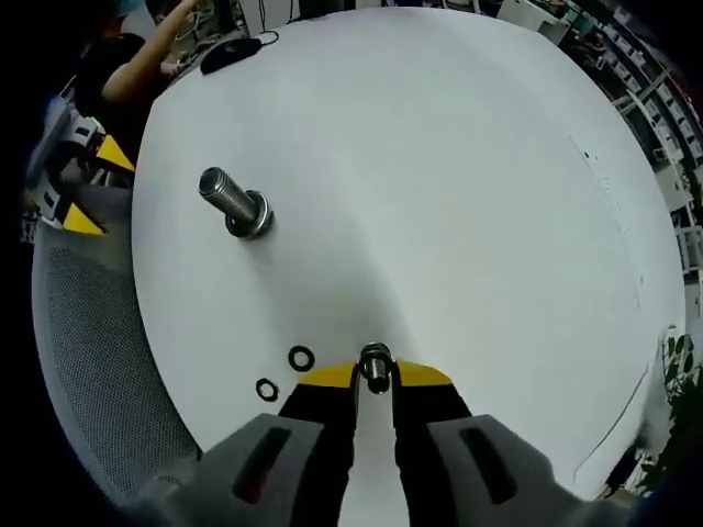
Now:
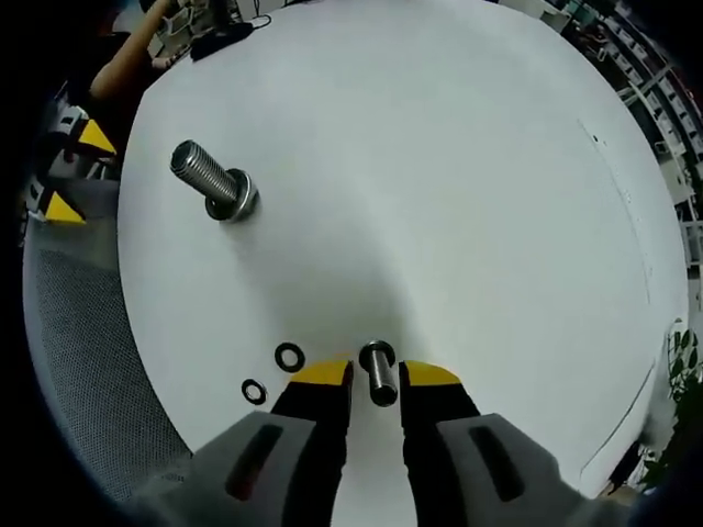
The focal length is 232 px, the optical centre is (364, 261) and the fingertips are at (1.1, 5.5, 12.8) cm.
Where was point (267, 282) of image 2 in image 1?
[279, 294]
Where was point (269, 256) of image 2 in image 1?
[282, 270]
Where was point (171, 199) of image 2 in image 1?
[189, 213]
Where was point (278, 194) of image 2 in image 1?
[292, 214]
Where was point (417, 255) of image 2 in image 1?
[412, 268]
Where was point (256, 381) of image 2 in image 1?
[269, 380]
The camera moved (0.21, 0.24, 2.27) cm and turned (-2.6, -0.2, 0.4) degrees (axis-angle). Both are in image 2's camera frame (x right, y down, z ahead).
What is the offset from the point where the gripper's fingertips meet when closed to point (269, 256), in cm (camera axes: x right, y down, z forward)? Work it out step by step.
In image 1: (282, 270)
Lens distortion: too large to triangulate
Depth ≈ 13.8 cm
Right of the camera ≈ -6.0 cm
Down from the camera ≈ -0.3 cm
Offset = (right, down, depth) - fingertips = (-6.0, -0.3, 13.8) - (1.1, 5.5, 12.8) = (-7.1, -5.8, 1.0) cm
Would the fingertips close on that exact spot? no
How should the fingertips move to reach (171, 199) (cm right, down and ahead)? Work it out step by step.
In image 1: (189, 213)
Lens distortion: too large to triangulate
Depth ≈ 14.5 cm
Right of the camera ≈ -16.9 cm
Down from the camera ≈ -5.4 cm
Offset = (right, down, depth) - fingertips = (-16.9, -5.4, 14.5) - (1.1, 5.5, 12.8) = (-18.0, -10.9, 1.7) cm
Would the fingertips close on that exact spot? no
